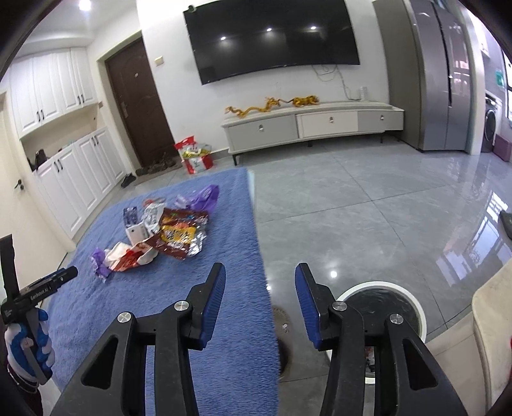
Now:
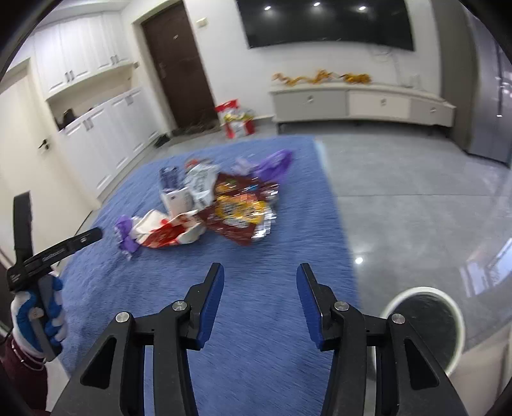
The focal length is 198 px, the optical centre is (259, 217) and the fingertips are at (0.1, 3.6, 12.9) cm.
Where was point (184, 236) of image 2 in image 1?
[142, 259]
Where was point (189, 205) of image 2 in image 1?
[145, 236]
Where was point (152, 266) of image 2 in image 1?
[121, 285]
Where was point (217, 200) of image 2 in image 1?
[161, 229]
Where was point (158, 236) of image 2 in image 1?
[125, 262]
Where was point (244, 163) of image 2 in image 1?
[182, 199]
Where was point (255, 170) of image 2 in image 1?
[191, 203]
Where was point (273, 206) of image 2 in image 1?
[204, 230]
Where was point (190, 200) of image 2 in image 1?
[146, 231]
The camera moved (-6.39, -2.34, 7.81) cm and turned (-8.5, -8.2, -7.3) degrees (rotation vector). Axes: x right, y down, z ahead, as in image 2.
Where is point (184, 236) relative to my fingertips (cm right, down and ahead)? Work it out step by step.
In image 1: (142, 259)
Lens distortion: too large to triangulate
Depth ≈ 24.4 cm
Right of the camera ≈ -9.8 cm
Down from the camera ≈ 2.5 cm
Offset = (right, down, depth) - fingertips = (-9.8, 2.5, 24.4) - (0.1, 3.6, 12.9) = (-9.9, -1.1, 11.5) cm
Would the fingertips close on that exact spot? no
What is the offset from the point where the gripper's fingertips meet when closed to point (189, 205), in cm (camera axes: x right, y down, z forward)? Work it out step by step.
In image 1: (145, 236)
Lens distortion: too large to triangulate
Depth ≈ 28.6 cm
Right of the camera ≈ -10.7 cm
Down from the camera ≈ -1.8 cm
Offset = (right, down, depth) - fingertips = (-10.7, -1.8, 28.6) - (0.1, 3.6, 12.9) = (-10.8, -5.4, 15.7) cm
Would the fingertips close on that exact spot? no
